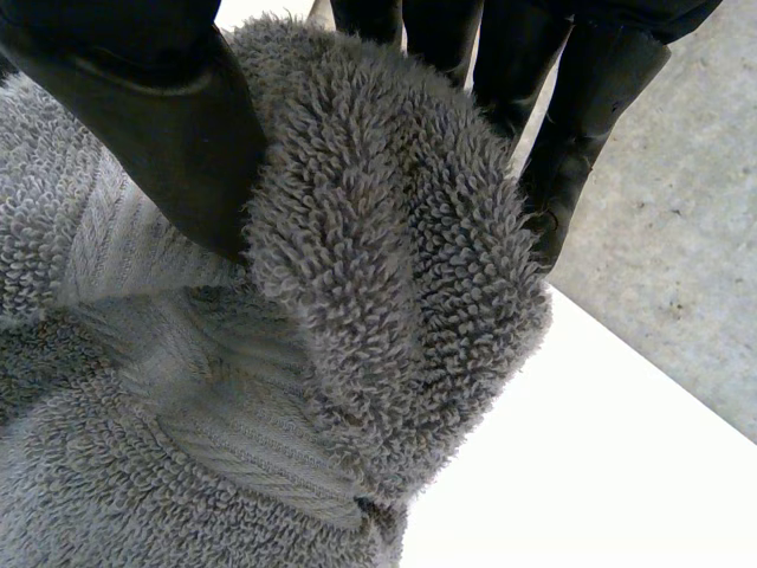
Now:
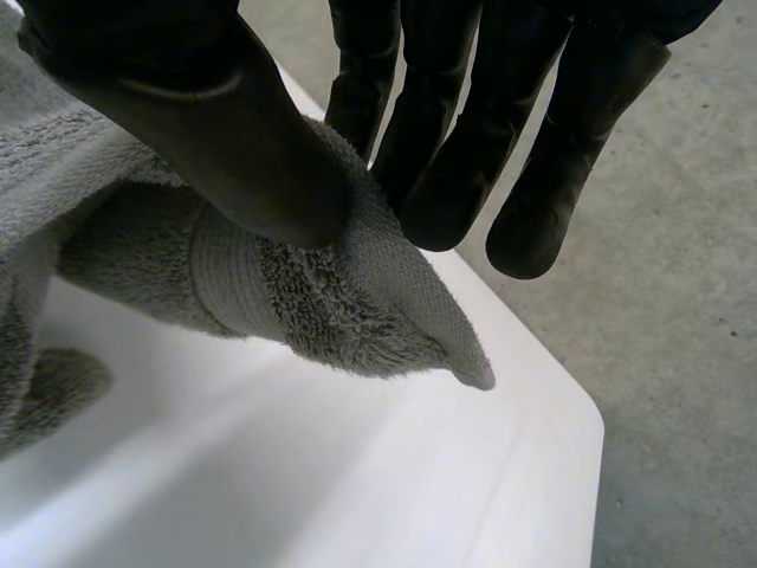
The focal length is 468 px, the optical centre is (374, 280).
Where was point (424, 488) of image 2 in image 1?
out of view
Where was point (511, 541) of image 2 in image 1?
out of view
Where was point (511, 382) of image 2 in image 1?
out of view
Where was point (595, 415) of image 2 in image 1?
out of view
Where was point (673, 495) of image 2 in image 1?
out of view
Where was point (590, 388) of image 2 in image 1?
out of view
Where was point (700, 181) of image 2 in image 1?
out of view
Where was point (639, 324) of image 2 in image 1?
out of view
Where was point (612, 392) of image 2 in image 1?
out of view
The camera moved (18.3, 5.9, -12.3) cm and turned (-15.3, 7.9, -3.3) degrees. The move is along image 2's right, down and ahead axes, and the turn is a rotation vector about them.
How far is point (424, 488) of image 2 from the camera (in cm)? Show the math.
Same point in image 1: out of view, so can't triangulate
Depth by eye ≈ 39.7 cm
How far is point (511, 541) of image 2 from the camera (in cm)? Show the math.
Same point in image 1: out of view, so can't triangulate
Depth by eye ≈ 42.1 cm
